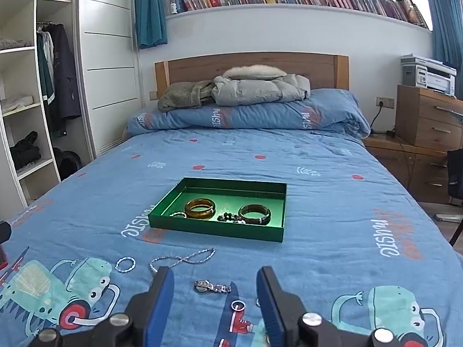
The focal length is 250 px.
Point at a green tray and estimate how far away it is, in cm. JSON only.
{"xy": [229, 194], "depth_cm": 68.5}
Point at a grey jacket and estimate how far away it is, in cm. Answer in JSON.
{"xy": [290, 88], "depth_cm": 135.2}
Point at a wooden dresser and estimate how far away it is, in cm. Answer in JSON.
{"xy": [420, 168], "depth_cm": 133.3}
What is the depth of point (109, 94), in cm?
166.9
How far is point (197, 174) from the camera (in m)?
0.837
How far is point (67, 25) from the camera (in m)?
1.168
